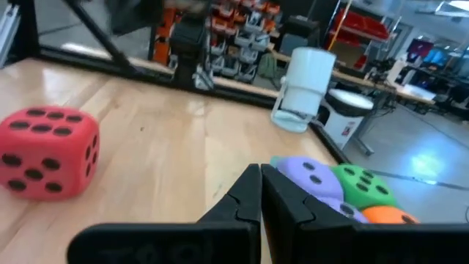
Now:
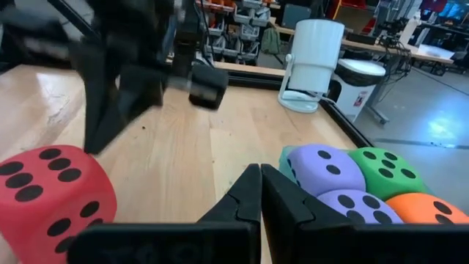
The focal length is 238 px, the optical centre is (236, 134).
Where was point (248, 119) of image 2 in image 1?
[241, 132]
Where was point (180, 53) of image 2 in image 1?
[183, 64]
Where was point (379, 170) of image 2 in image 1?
[357, 185]
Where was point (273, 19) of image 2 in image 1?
[272, 45]
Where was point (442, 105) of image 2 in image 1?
[424, 143]
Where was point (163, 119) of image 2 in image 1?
[161, 123]
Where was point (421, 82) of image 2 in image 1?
[406, 119]
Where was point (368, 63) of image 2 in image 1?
[357, 96]
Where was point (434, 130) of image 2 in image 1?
[416, 165]
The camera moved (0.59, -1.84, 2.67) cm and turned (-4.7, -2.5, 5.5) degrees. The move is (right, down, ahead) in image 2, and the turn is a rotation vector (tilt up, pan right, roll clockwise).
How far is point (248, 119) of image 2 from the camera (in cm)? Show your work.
Match in image 1: (241, 132)
Lens distortion: small
With the camera's turn undone = (241, 132) rotated by (4.7, 2.5, -5.5) degrees = (250, 111)
Shift in y = 111 - 119 = -8 px, too small to triangulate
Depth ≈ 49.5 cm
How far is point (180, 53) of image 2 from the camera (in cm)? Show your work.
Match in image 1: (183, 64)
Lens distortion: small
With the camera's turn undone = (183, 64) rotated by (4.7, 2.5, -5.5) degrees = (185, 48)
Shift in x = 185 - 180 = 5 px, too small to triangulate
Depth ≈ 58.9 cm
